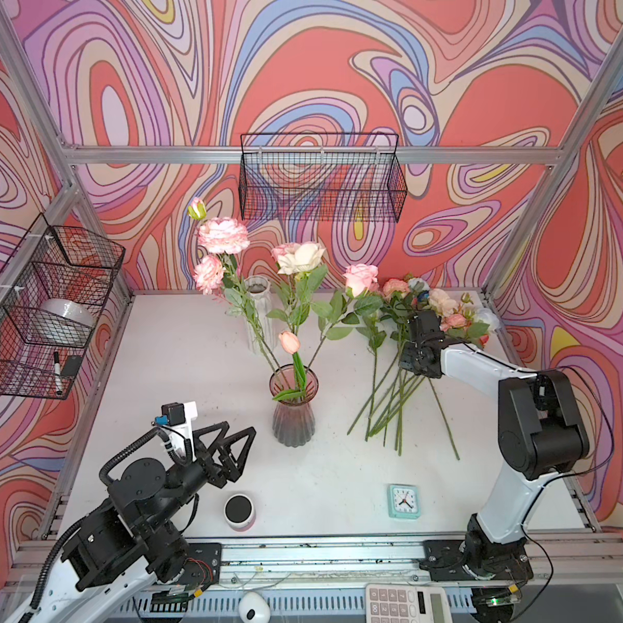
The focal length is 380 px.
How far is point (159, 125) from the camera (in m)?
0.89
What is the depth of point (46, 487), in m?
0.85
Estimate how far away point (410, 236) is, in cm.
114.4
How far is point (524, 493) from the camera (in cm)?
55.5
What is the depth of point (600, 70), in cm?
80.6
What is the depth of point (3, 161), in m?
0.75
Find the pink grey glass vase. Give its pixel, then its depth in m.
(294, 388), 0.803 m
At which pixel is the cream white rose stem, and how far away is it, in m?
(299, 261), 0.689 m
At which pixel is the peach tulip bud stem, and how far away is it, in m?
(290, 341), 0.725 m
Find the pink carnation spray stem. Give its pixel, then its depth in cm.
(219, 239), 57.9 cm
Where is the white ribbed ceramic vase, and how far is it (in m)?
(265, 336), 0.755 m
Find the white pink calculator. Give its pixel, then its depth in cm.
(384, 603), 69.5 cm
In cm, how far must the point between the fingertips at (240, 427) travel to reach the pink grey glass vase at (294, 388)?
16.8
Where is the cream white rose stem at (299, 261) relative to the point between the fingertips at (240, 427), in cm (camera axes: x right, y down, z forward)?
10.5, -29.5, 1.4
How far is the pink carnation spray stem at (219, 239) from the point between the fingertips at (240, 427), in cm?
32.6
